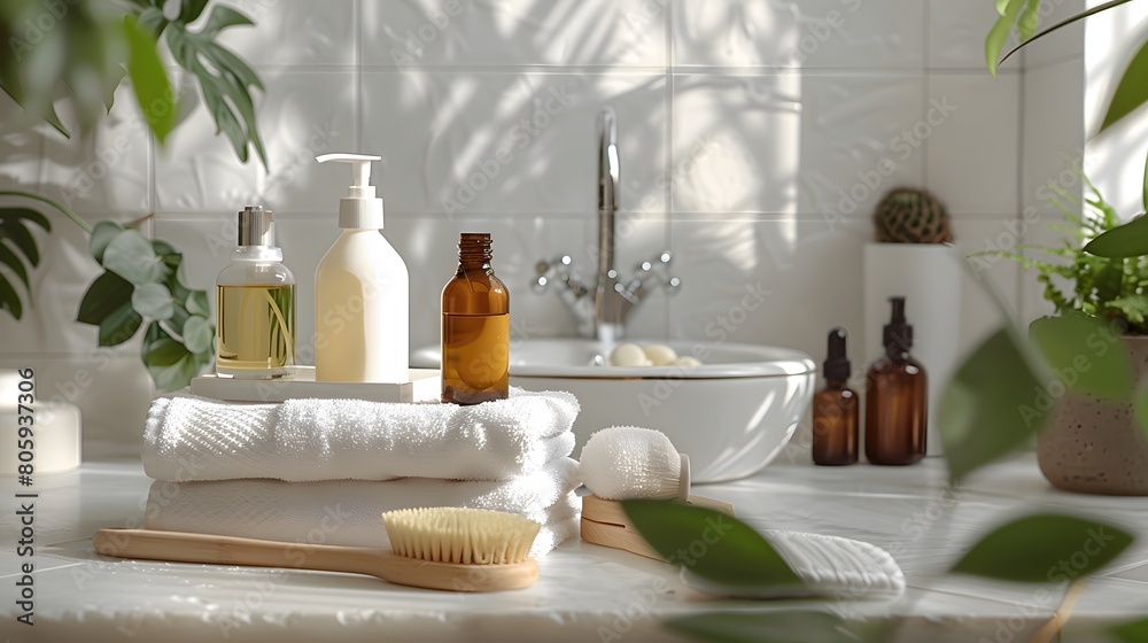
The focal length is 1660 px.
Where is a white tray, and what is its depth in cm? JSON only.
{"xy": [318, 389], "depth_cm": 125.6}
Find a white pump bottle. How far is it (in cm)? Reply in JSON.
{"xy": [361, 292], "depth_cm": 124.6}
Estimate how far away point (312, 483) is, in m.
1.207
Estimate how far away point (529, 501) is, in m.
1.218
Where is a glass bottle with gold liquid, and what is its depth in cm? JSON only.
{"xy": [255, 304], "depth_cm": 126.6}
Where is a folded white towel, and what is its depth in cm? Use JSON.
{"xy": [356, 440], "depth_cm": 117.7}
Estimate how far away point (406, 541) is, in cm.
114.1
